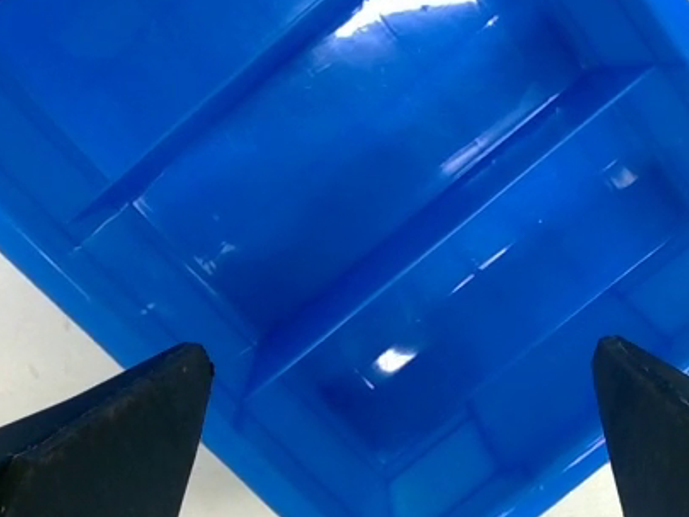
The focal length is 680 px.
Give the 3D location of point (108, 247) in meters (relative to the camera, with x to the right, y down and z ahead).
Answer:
(-0.077, -0.004, 0.230)

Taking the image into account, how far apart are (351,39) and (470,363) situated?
0.474 ft

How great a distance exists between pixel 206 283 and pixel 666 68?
0.190 m

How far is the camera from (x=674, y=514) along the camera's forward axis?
0.097 metres

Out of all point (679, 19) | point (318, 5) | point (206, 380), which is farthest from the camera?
point (318, 5)

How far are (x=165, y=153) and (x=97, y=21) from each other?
6.1 cm

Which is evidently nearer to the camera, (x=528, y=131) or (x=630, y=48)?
(x=630, y=48)

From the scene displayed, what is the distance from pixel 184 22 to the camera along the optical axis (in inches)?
10.30

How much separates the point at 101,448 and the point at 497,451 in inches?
7.06

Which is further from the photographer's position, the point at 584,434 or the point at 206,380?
the point at 584,434

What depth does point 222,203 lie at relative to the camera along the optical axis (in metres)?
0.277

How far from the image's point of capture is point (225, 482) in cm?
31.4

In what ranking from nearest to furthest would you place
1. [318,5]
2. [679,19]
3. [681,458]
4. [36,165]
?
[681,458] → [679,19] → [318,5] → [36,165]

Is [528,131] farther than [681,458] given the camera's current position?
Yes

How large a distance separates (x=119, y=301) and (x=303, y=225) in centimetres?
9.0

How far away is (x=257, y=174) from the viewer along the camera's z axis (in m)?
0.274

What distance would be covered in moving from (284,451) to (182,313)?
6.0 centimetres

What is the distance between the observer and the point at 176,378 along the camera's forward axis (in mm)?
134

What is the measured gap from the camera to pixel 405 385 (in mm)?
296

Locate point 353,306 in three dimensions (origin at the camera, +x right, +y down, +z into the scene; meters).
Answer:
(0.003, 0.017, 0.234)

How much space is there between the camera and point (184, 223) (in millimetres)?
278

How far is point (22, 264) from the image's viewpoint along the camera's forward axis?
0.199 m

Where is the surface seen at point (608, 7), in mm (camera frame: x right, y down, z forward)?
(85, -81, 208)
